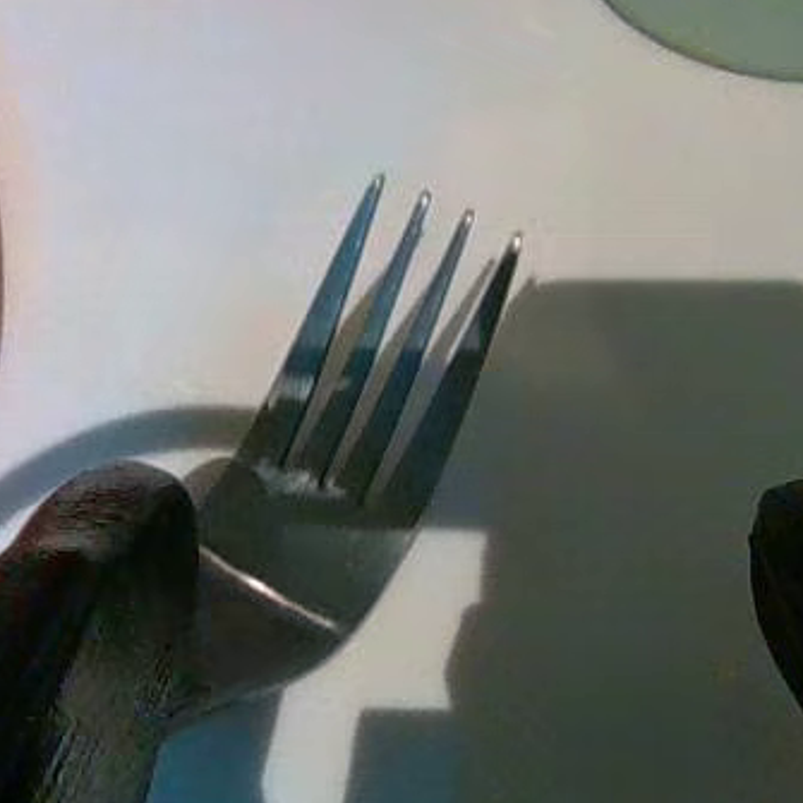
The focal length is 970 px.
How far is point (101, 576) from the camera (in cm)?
7.7
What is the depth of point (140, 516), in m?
0.088
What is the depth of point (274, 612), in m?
0.118
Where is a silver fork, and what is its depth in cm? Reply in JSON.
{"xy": [310, 521], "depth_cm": 12.4}
